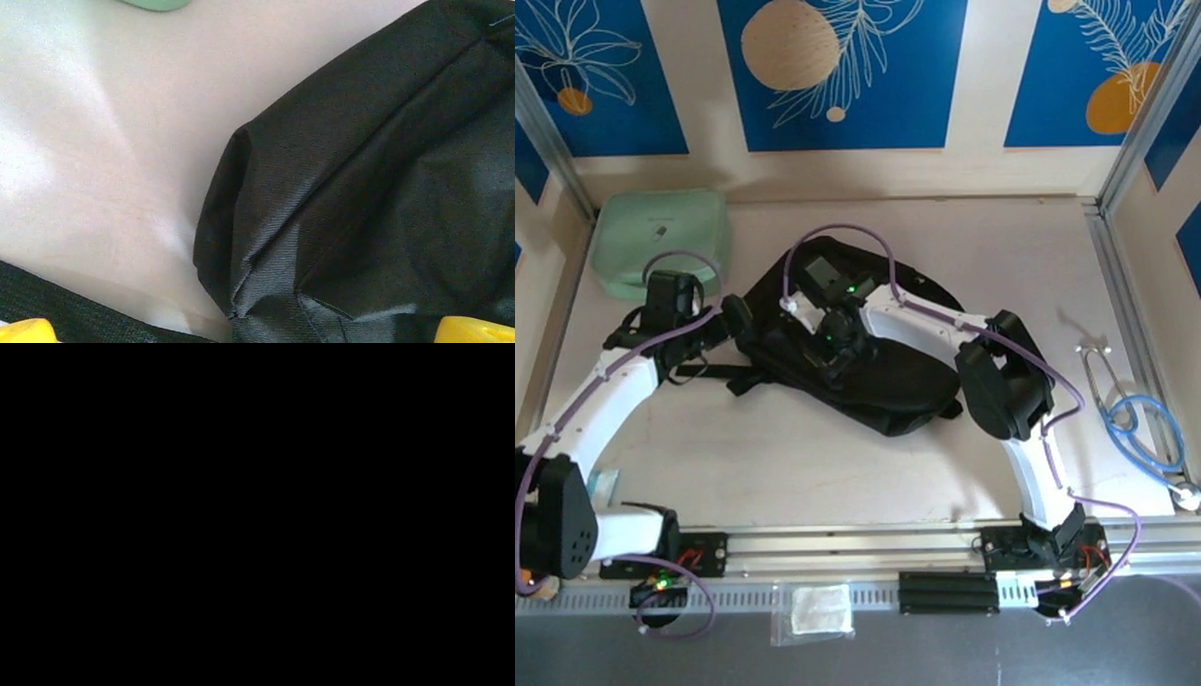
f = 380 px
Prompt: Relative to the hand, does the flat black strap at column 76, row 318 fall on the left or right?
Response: Left

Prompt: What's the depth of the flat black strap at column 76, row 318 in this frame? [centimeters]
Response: 18.9 centimetres

